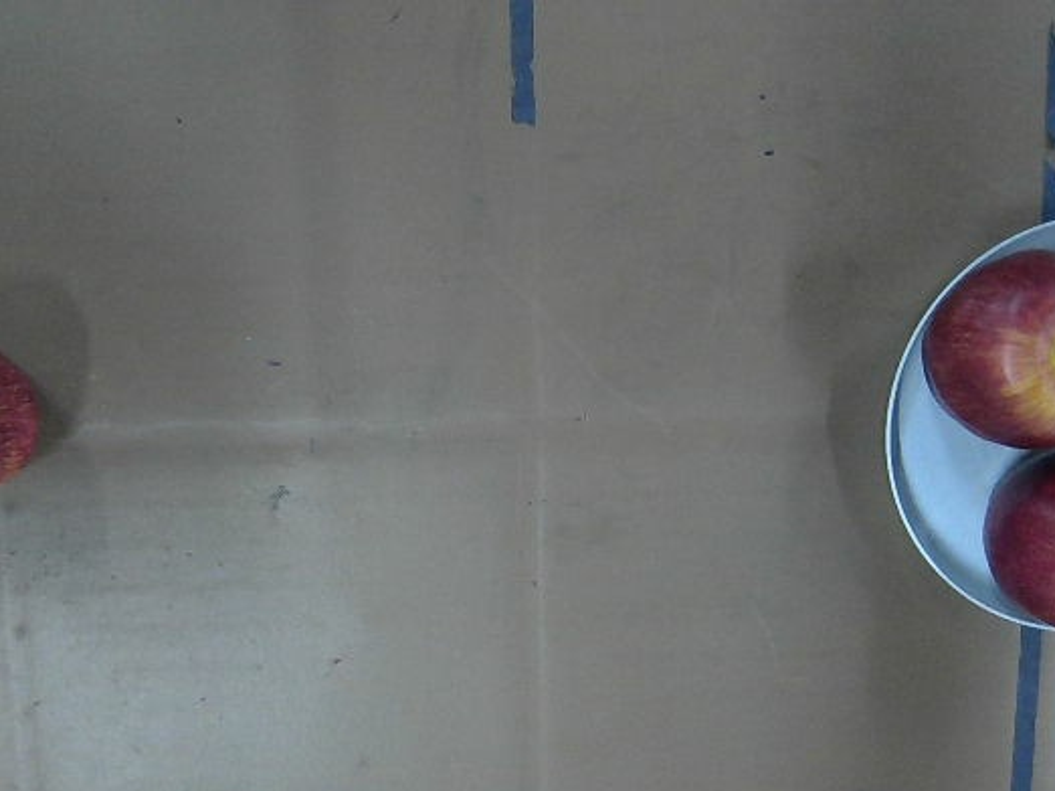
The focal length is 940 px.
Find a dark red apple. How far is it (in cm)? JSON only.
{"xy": [1029, 342], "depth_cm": 35.1}
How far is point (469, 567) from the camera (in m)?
0.436
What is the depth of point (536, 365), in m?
0.423
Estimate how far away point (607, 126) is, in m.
0.408
